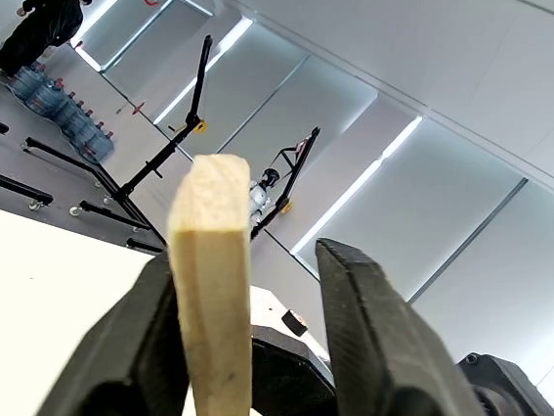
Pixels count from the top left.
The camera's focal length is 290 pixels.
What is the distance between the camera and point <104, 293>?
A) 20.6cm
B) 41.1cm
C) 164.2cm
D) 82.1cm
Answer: B
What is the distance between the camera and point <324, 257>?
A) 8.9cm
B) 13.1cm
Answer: A
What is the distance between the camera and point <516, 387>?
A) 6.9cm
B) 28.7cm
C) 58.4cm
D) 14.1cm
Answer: D
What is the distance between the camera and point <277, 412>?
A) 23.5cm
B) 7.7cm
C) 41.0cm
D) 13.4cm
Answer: D
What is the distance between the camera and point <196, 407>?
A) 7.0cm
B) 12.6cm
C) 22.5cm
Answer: A
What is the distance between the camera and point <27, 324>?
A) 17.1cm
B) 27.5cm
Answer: B
